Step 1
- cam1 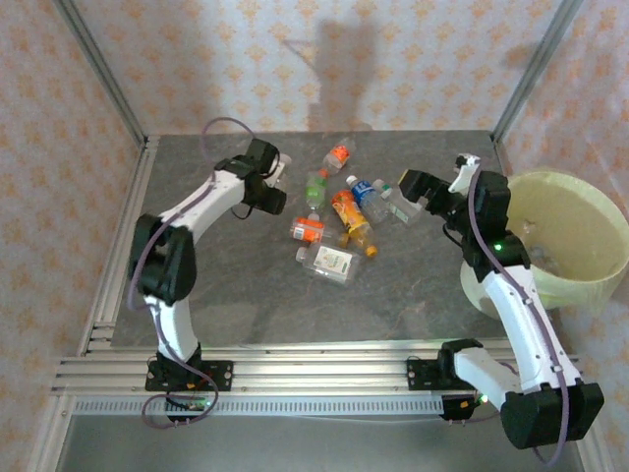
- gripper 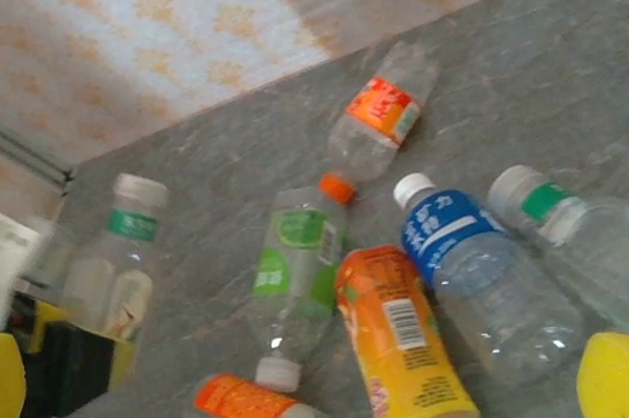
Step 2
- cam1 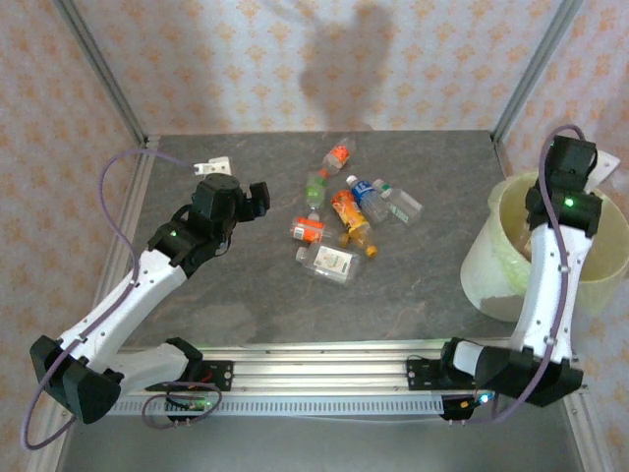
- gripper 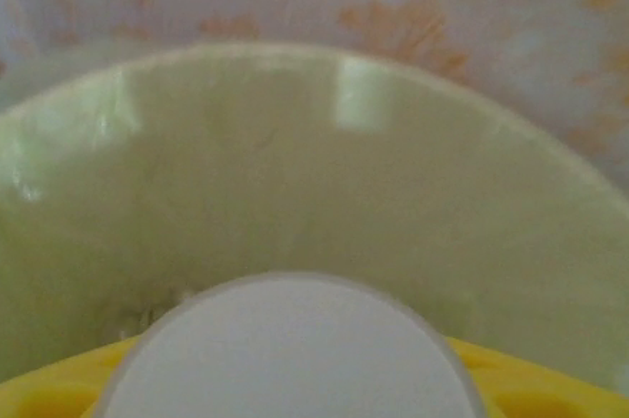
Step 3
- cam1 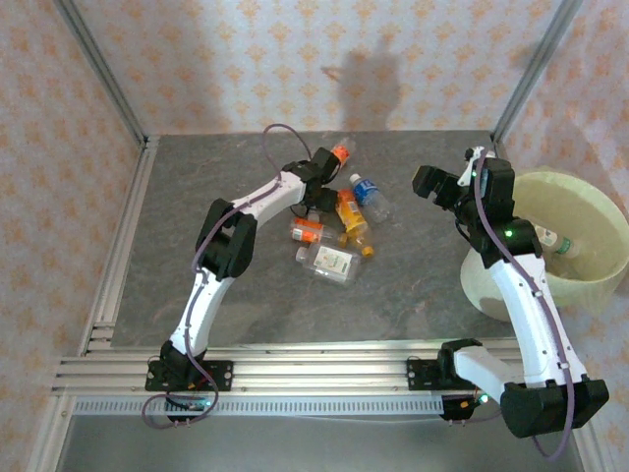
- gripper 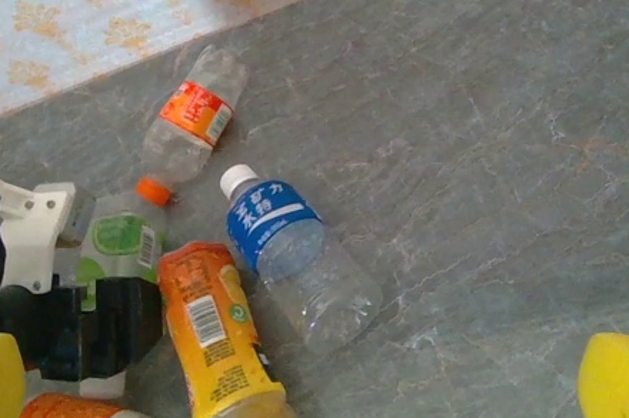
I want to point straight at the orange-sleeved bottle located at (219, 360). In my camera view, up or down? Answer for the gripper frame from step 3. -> down
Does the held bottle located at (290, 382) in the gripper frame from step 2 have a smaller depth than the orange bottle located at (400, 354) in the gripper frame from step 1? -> Yep
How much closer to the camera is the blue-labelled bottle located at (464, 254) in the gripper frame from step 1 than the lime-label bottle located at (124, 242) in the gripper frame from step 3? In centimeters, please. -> 10.6
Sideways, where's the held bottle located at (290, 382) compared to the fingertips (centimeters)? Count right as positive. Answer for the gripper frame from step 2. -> -0.1
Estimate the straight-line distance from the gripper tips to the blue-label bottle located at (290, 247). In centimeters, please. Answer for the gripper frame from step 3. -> 29.5
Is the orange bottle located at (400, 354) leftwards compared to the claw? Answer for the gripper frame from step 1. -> Nope
